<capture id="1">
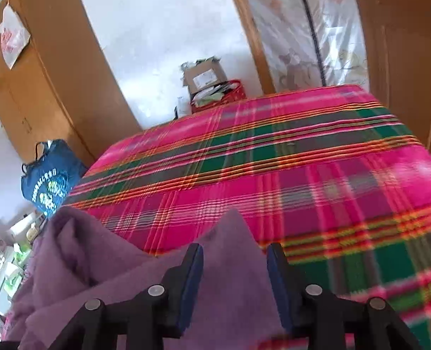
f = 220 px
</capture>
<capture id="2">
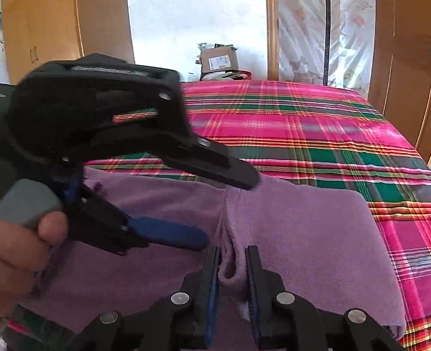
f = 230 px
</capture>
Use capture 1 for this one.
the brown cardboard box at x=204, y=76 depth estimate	115.7 cm
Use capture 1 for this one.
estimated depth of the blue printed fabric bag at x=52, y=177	69.0 cm
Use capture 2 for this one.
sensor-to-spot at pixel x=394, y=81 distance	102.9 cm
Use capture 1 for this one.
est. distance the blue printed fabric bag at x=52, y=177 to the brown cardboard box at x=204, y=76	93.6 cm
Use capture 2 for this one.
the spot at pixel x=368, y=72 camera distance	142.9 cm
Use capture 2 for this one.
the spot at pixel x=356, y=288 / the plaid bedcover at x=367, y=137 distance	31.0 cm
